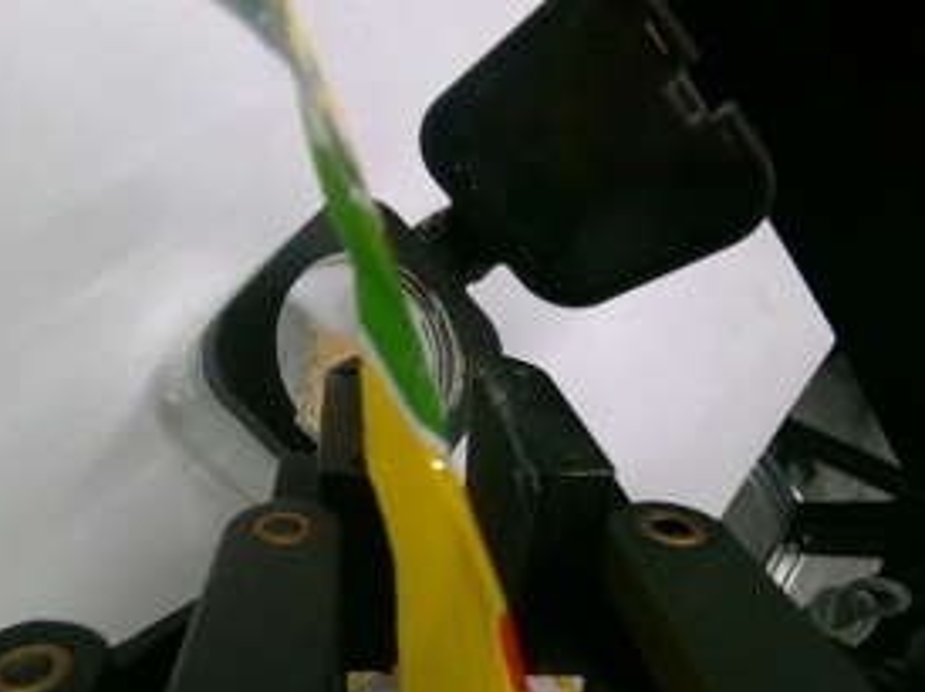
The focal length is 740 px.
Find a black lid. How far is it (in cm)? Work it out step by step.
Position in the image: (609, 180)
Opposite edges: (472, 237), (692, 86)
Size in pixels = √((692 - 472)² + (237 - 86)²) = 267 px
Actual size ≈ 7.0 cm
Distance from the camera = focal length × actual size / size in pixels = 740 × 7.0 / 267 = 19.4 cm
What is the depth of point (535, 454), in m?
0.082
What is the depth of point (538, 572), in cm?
8.1
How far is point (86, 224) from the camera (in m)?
0.250
